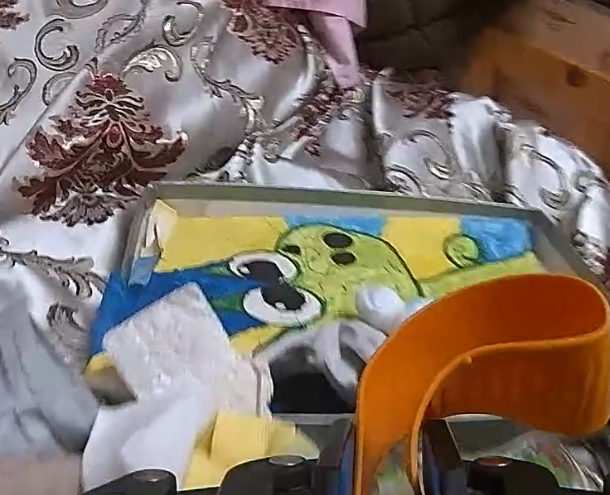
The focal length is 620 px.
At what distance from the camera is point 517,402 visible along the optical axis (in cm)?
14.0

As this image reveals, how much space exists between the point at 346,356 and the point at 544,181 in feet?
1.19

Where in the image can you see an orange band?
(491, 354)

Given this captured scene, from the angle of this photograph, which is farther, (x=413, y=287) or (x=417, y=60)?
(x=417, y=60)

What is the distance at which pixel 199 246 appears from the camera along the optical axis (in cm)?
48.5

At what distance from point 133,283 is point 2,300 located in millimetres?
94

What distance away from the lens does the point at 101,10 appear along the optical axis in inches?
23.57

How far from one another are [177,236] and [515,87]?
49.6 cm

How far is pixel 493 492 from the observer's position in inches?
3.72

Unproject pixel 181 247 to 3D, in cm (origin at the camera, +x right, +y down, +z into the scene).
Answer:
(-9.6, 0.0, 47.9)

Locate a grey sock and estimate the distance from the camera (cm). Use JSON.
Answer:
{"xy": [11, 396], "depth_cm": 27.6}

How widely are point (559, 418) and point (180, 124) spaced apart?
1.611 ft

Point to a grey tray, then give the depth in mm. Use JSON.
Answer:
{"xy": [334, 197], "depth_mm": 529}

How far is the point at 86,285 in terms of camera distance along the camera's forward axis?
0.41m

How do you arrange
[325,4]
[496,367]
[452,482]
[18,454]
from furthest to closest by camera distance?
[325,4] > [18,454] > [496,367] > [452,482]

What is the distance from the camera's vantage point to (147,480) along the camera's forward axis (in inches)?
3.84

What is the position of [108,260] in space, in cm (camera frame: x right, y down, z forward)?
(-14.5, 0.8, 44.1)

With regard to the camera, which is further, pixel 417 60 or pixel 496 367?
pixel 417 60

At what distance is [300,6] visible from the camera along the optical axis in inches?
29.91

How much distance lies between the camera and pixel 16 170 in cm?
45.0
